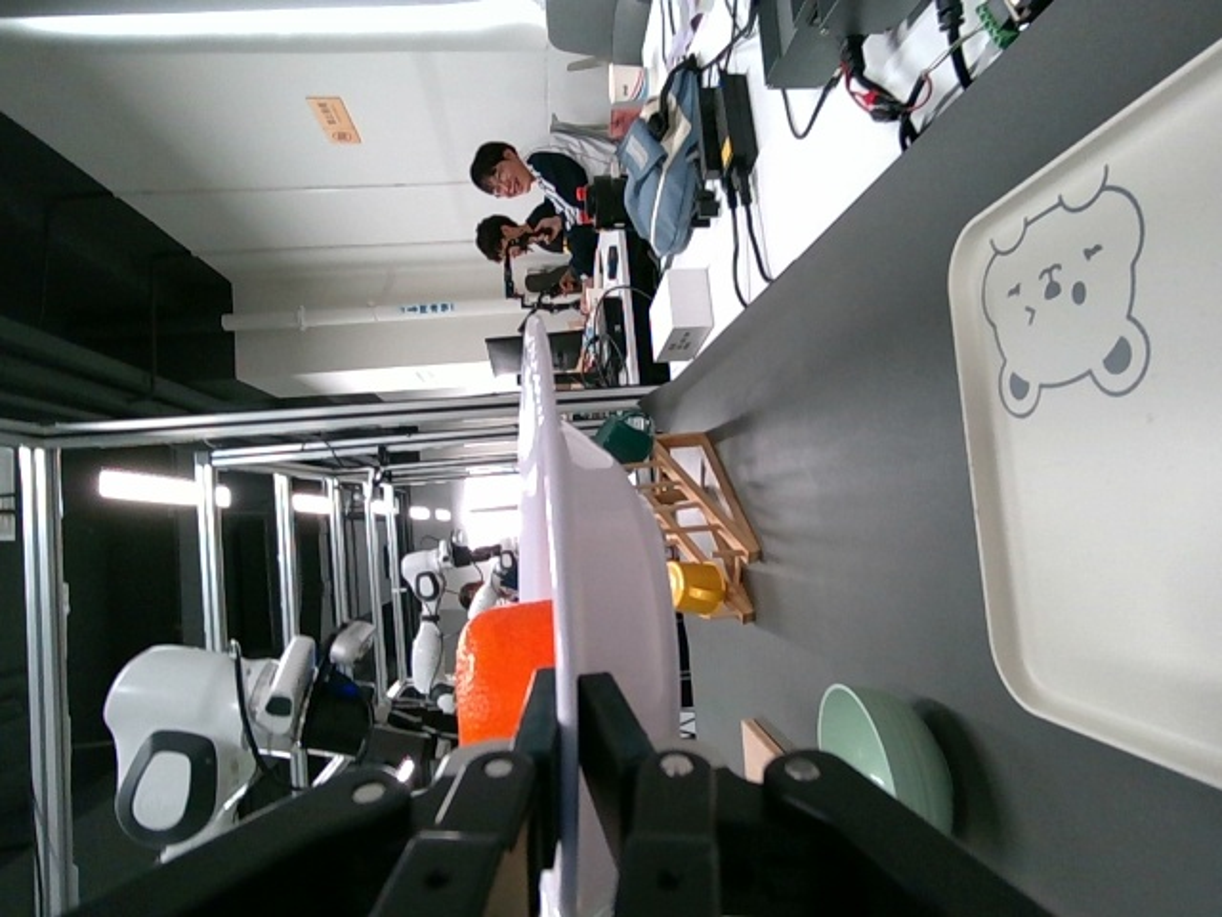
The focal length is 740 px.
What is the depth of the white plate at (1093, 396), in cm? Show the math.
True span ~ 27.2 cm
Opposite edges: (1085, 138), (1085, 732)
Apparent span = 732 - 138 = 594 px
Depth = focal length * true span / apparent span = 740 * 27.2 / 594 = 33.9 cm
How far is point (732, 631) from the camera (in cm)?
108.9
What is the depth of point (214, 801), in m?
0.574
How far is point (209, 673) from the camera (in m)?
0.612
